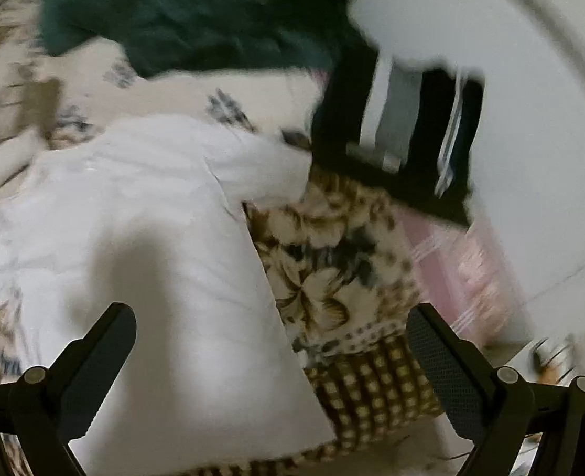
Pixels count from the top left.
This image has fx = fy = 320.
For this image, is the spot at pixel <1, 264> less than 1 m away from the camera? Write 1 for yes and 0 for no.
1

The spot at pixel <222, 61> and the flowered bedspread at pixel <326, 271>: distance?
It comes to 0.416 m.

